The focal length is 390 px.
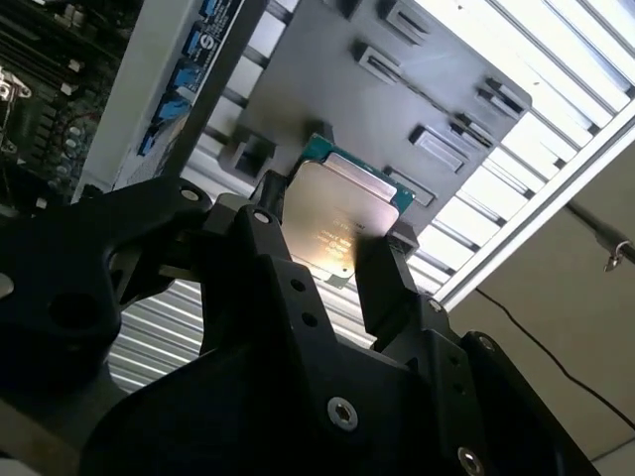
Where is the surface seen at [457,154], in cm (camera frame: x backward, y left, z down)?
(-36.6, -13.2, -7.8)

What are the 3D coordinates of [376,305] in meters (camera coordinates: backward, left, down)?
(-0.132, -0.020, 0.023)

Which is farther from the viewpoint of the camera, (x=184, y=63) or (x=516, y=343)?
(x=516, y=343)

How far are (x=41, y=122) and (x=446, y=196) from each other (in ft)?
1.233

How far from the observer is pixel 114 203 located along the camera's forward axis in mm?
88

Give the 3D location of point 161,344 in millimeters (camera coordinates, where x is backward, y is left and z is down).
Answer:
(-509, 203, 140)

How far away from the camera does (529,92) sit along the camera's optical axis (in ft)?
1.162

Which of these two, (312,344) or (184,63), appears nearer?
(312,344)

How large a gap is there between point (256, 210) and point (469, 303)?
1.564m

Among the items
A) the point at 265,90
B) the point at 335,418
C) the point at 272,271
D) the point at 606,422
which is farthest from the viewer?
the point at 606,422

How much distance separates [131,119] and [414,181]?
27.3 centimetres

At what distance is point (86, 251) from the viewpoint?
0.073 meters

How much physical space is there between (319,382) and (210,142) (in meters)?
0.338

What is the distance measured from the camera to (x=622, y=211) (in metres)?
1.360

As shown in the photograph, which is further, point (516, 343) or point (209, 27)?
point (516, 343)

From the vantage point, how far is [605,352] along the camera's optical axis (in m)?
1.666

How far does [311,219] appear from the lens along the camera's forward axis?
13.8cm

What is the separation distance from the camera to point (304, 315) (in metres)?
0.080

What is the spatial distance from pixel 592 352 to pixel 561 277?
494 millimetres

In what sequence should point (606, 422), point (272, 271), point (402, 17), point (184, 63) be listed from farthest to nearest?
point (606, 422)
point (402, 17)
point (184, 63)
point (272, 271)

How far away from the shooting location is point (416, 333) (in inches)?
4.14

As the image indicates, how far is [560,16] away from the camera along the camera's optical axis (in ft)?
1.063
